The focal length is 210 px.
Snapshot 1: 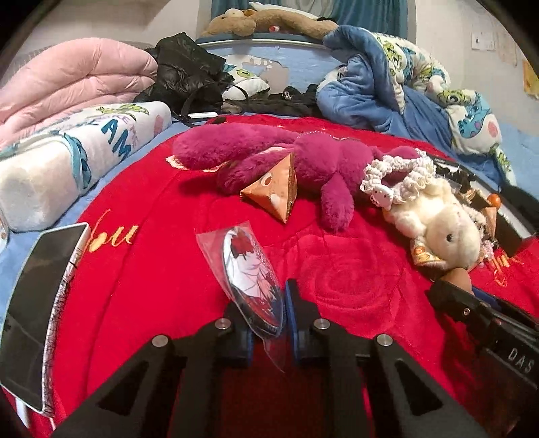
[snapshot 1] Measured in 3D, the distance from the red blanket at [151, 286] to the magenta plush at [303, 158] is 0.154 m.
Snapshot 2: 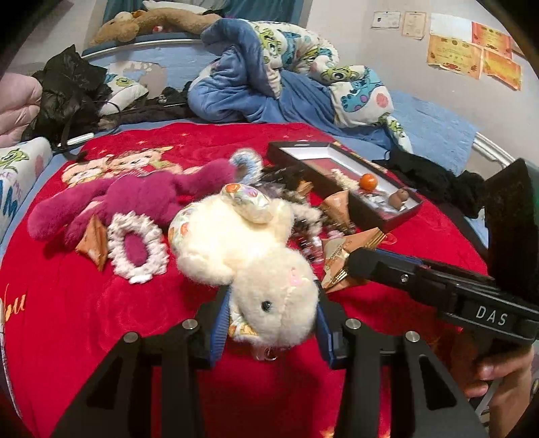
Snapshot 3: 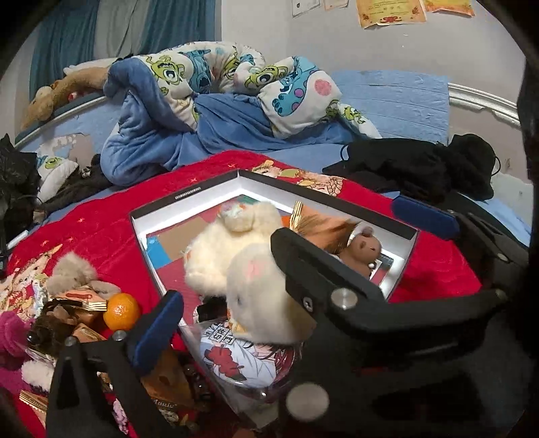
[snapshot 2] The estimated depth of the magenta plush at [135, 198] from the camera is 0.182 m.
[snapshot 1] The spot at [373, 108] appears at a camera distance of 0.695 m.
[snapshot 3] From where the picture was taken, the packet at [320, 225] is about 0.165 m away.
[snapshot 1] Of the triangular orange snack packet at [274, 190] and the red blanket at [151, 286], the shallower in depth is the red blanket.
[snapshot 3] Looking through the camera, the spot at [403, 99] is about 0.608 m away.
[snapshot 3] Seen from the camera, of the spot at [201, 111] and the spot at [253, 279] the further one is the spot at [201, 111].
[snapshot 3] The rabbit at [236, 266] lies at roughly 0.104 m from the camera.
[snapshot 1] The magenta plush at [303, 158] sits 0.172 m from the camera.
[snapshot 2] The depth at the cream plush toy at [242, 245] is 0.106 m.
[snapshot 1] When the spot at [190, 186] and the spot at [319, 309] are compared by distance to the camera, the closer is the spot at [319, 309].
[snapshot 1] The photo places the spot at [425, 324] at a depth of 0.097 m.
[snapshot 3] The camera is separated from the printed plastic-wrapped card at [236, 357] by 0.089 m.
